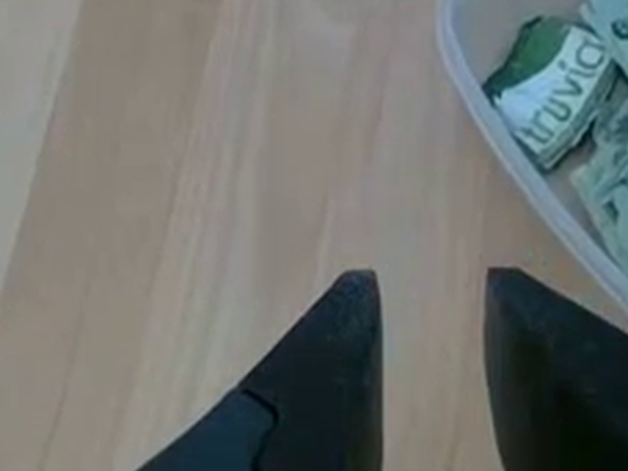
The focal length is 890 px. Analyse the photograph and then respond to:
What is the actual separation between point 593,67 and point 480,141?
0.04 m

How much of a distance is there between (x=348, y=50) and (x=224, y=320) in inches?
3.59

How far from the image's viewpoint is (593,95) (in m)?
0.26

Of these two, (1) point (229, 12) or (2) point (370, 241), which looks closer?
(2) point (370, 241)

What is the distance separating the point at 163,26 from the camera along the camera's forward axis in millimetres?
287

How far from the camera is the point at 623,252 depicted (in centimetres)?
24.3

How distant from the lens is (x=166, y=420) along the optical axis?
258mm

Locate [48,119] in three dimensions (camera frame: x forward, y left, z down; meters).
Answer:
(0.285, 0.085, -0.037)

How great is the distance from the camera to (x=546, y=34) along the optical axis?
26.4cm

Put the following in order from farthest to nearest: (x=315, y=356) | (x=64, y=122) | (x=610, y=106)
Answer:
(x=64, y=122) → (x=610, y=106) → (x=315, y=356)

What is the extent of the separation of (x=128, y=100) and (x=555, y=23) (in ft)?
0.44

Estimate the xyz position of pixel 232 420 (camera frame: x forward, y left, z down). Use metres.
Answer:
(0.071, 0.006, 0.014)

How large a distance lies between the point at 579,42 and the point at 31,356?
0.19 metres

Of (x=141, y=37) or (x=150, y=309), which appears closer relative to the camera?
(x=150, y=309)

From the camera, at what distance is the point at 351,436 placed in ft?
0.23

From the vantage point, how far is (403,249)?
0.26 meters

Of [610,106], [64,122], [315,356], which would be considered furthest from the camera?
[64,122]

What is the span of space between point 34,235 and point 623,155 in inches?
6.93

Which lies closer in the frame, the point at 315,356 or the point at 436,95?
the point at 315,356

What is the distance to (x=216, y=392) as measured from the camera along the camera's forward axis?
25.8 cm

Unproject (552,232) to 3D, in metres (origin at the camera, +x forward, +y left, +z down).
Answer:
(0.254, -0.068, -0.001)

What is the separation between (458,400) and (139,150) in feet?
0.40

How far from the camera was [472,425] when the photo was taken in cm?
24.6
